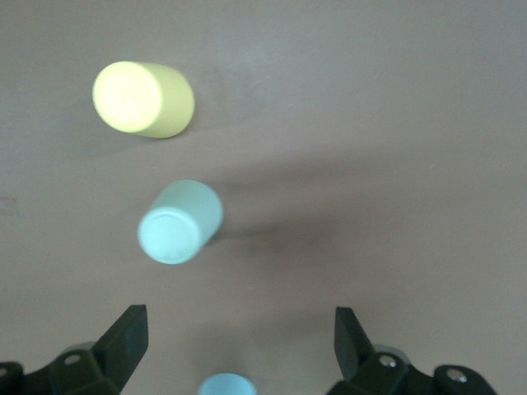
Input: Robot: what's my move to the yellow cup located at x=143, y=99 in my own frame, on all axes (centimeters)?
Output: Left: 8.7 cm, up: 12.9 cm, forward: 11.1 cm
